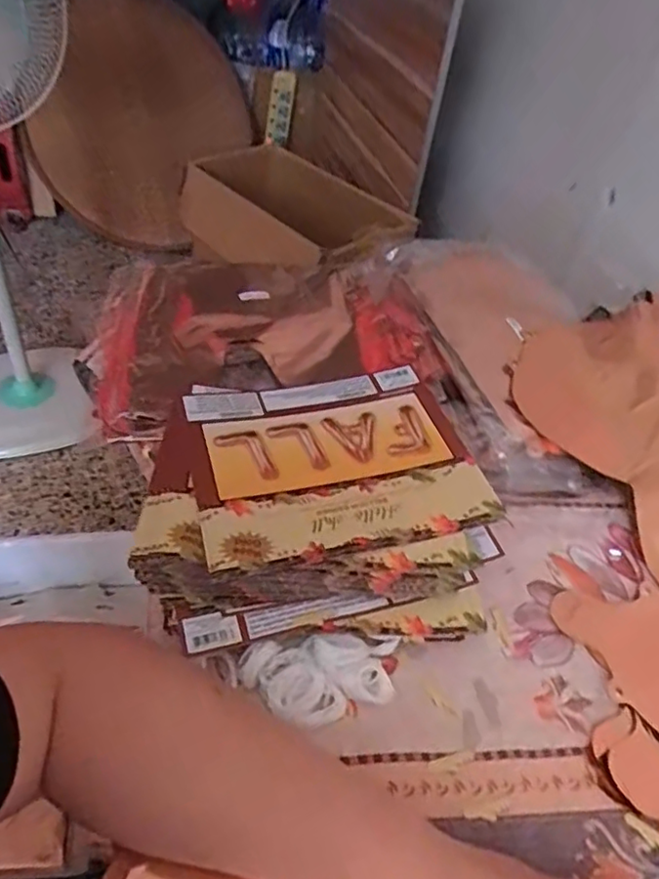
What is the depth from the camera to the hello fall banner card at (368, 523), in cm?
40.5
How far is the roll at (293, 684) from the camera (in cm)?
36.8
